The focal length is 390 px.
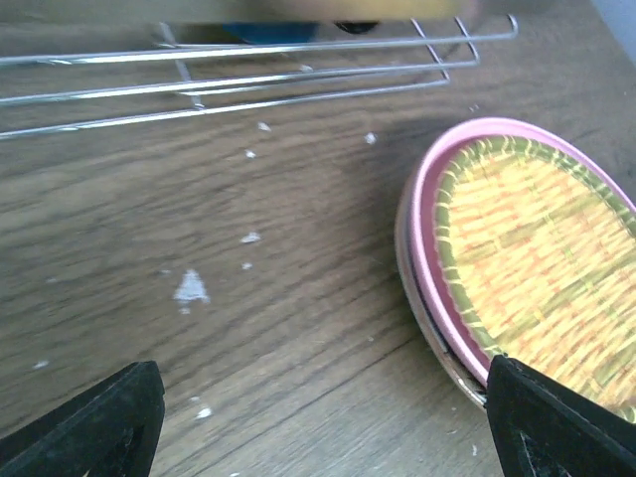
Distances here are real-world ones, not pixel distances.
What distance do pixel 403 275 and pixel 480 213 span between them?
0.072 metres

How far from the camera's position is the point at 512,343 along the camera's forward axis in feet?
0.663

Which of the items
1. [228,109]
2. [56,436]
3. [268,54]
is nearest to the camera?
[56,436]

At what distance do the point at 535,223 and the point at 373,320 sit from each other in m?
0.127

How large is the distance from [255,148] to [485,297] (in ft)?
0.516

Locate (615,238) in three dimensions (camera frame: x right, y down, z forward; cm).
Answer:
(20.2, -0.2, 26.5)

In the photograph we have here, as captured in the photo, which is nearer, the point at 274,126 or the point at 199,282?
the point at 199,282

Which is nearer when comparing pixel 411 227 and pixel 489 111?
pixel 411 227

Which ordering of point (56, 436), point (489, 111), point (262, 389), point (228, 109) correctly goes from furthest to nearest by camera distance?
point (489, 111) > point (228, 109) > point (262, 389) > point (56, 436)

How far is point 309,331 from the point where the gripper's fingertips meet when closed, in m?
0.117

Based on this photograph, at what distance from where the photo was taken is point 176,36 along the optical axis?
0.241 m

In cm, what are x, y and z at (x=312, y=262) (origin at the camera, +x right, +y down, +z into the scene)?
(-0.5, 1.2, 22.6)

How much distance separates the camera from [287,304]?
21.1 centimetres

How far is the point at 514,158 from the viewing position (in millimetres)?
259

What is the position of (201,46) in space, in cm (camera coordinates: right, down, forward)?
(-7.7, -12.5, 24.6)

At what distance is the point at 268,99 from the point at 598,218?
0.240m

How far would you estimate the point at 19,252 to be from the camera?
171 millimetres

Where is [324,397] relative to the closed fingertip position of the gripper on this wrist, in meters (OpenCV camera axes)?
(0.001, 0.046, 0.107)

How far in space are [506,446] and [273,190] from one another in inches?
7.06

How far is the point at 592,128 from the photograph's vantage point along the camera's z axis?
0.403 metres

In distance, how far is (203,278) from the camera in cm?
19.9

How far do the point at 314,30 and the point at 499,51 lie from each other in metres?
0.209

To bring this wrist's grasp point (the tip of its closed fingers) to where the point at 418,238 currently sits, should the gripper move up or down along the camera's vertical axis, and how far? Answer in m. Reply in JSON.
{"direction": "up", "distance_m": 0.037}

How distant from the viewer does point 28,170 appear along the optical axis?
183 millimetres

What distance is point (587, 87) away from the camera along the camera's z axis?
1.407 ft

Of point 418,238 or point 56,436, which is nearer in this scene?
point 56,436

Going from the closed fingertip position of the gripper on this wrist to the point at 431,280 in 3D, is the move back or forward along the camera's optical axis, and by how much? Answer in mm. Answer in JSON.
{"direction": "forward", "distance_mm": 95}
